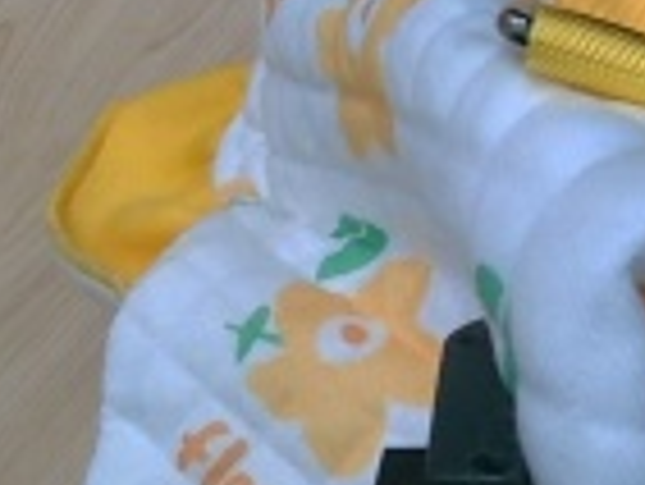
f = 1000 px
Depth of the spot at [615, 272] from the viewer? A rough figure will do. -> 72 mm
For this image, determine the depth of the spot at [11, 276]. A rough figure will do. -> 329 mm
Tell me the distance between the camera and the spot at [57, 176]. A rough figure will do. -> 337 mm
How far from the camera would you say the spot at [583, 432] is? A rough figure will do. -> 72 mm
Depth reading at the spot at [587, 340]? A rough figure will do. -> 72 mm
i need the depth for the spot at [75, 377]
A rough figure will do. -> 312 mm
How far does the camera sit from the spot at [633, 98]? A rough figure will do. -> 83 mm
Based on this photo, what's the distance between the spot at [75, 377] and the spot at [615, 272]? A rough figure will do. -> 261 mm
